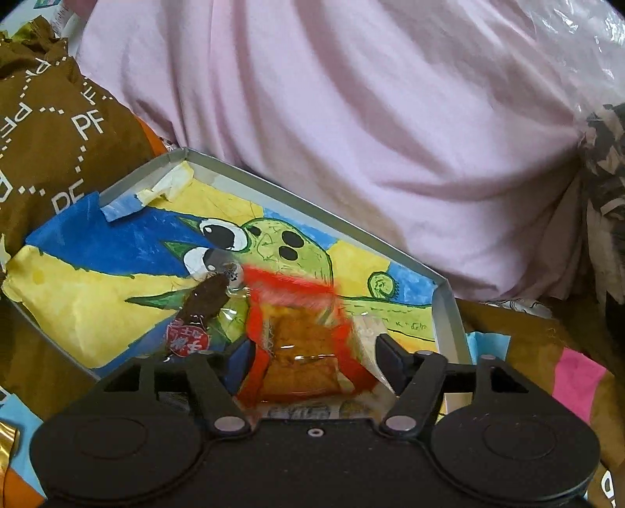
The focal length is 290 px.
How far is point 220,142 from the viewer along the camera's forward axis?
0.29 meters

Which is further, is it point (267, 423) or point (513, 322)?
point (513, 322)

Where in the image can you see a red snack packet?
(299, 336)

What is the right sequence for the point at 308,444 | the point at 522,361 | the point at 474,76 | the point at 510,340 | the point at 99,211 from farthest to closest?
the point at 474,76, the point at 510,340, the point at 522,361, the point at 99,211, the point at 308,444

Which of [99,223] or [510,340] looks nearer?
[99,223]

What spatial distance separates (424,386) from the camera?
0.08m

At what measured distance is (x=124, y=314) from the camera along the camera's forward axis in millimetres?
165

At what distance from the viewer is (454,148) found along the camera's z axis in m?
0.30

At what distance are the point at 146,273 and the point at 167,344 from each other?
0.07m

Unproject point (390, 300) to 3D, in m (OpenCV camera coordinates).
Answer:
(0.080, 0.033, 0.303)

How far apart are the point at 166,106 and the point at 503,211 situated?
456 millimetres

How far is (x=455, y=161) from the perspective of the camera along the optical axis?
30.2 centimetres

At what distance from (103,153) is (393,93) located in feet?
0.97

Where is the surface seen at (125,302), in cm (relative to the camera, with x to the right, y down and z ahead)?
(-13.3, 2.3, 17.2)

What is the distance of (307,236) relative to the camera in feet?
1.02

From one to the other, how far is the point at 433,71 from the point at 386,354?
1.117 feet

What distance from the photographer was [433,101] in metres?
0.29

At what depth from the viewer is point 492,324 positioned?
0.946 ft
